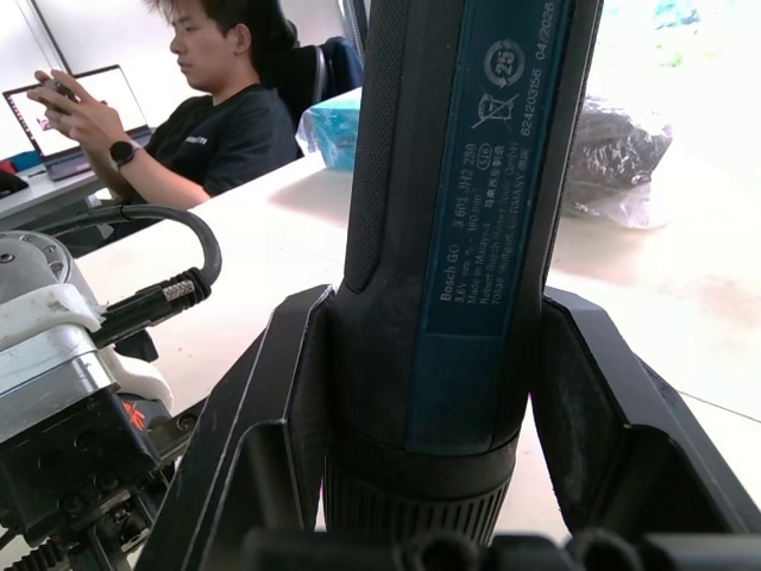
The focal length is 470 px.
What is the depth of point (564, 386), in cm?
7.0
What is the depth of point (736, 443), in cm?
20.4
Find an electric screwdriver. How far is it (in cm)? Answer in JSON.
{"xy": [473, 82], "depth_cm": 6.1}
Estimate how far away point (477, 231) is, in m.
0.066
